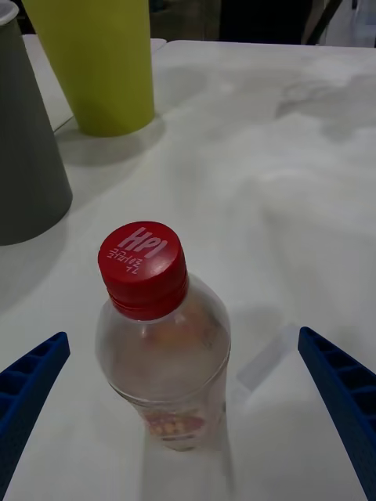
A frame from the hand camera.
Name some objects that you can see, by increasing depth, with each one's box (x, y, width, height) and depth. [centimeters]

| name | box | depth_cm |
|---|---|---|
| plastic bottle | [96, 222, 134, 228] | 12.4 |
| gray cup | [0, 0, 72, 245] | 37.9 |
| yellow-green cup | [24, 0, 130, 136] | 46.4 |

